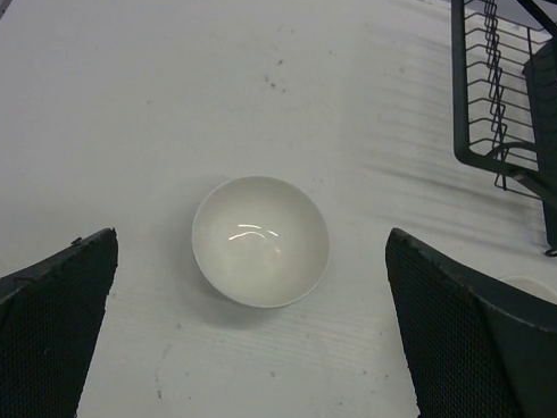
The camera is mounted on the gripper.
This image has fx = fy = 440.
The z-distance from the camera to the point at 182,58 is 49.9 cm.
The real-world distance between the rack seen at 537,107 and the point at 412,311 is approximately 53.1 cm.
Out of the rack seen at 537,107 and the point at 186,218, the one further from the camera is the rack seen at 537,107.
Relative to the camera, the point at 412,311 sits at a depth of 12.5 cm.
